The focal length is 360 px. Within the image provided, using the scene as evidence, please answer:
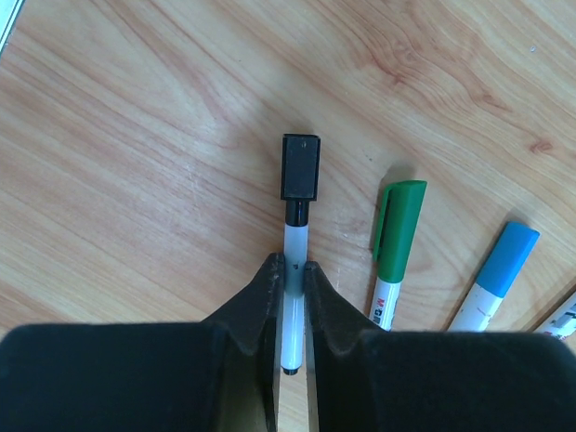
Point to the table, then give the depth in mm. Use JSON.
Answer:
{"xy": [134, 124], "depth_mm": 133}

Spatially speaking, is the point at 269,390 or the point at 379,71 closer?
the point at 269,390

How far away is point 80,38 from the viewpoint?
0.12 metres

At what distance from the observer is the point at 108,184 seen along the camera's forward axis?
0.457ft

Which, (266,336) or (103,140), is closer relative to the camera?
(266,336)

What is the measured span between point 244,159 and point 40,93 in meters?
0.07

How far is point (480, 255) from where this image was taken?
0.15 meters

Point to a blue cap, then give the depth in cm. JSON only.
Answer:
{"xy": [509, 259], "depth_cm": 14.5}

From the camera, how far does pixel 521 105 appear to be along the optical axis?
135mm

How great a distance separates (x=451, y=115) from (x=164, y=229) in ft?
0.39

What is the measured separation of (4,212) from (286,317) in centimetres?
11.7

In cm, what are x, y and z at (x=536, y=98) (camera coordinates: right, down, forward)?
(9.4, -4.5, 13.5)

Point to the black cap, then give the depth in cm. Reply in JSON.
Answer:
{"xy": [300, 167], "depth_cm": 12.4}

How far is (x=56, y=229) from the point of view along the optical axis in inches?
5.67

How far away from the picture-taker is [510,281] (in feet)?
0.48

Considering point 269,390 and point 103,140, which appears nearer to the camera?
point 269,390

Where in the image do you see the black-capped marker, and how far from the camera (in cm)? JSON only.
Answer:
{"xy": [291, 248], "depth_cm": 13.7}

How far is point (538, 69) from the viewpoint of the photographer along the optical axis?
131 millimetres

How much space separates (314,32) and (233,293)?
0.348ft

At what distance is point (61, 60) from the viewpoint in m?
0.13

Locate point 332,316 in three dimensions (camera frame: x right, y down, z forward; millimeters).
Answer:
(11, 24, 86)

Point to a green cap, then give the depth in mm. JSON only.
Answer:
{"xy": [399, 229], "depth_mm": 138}
